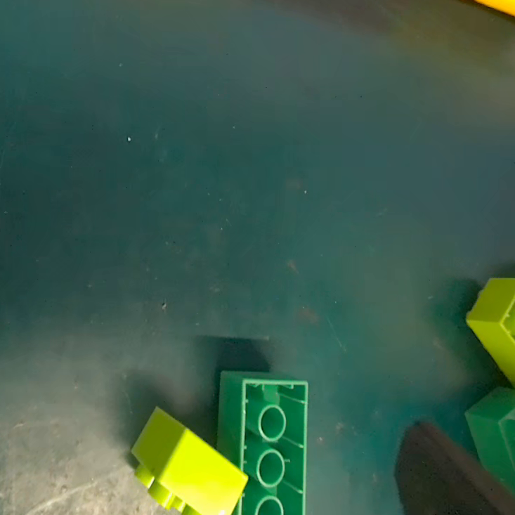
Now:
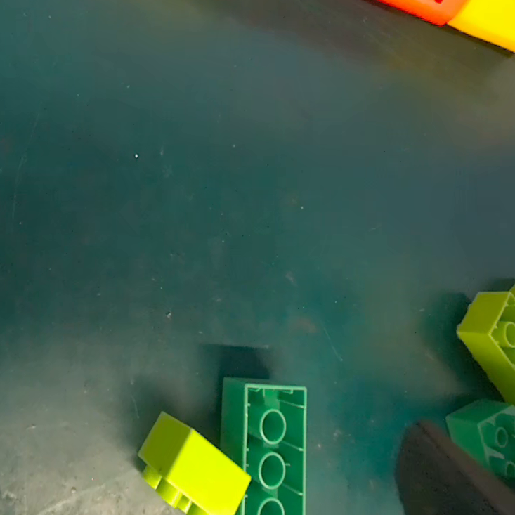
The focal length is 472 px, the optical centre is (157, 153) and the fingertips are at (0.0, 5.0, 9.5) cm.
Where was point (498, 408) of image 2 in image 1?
out of view
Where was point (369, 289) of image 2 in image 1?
[375, 276]
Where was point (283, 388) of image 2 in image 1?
[284, 382]
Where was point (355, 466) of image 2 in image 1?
[358, 459]
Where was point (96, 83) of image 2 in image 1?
[86, 61]
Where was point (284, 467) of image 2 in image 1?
[284, 464]
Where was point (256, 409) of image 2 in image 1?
[255, 405]
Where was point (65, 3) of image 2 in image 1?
out of view
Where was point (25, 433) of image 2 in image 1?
[13, 432]
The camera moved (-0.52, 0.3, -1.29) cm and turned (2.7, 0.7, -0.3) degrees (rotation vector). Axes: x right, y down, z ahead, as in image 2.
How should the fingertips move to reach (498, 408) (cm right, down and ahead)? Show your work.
Same point in image 1: out of view, so can't triangulate
Depth by eye ≈ 26.0 cm
Right of the camera ≈ 18.9 cm
Down from the camera ≈ 13.1 cm
Offset = (right, down, depth) - fingertips = (18.9, 13.1, 26.0) - (0.0, 5.0, 9.5) = (18.9, 8.1, 16.5) cm
Between the fingers? no
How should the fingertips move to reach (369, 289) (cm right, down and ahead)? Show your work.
Same point in image 1: (375, 276)
Lens distortion: small, but non-square pixels can throw off triangulation
Depth by eye ≈ 25.6 cm
Right of the camera ≈ 11.5 cm
Down from the camera ≈ 6.9 cm
Offset = (right, down, depth) - fingertips = (11.5, 6.9, 25.6) - (0.0, 5.0, 9.5) = (11.5, 1.9, 16.1) cm
Between the fingers? no
